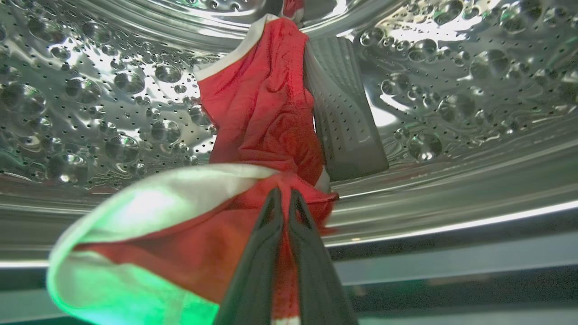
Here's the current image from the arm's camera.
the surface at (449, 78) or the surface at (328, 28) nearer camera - The surface at (449, 78).
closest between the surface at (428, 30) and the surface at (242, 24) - The surface at (428, 30).
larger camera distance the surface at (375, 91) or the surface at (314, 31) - The surface at (314, 31).
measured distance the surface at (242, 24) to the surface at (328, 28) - 10.6 centimetres.
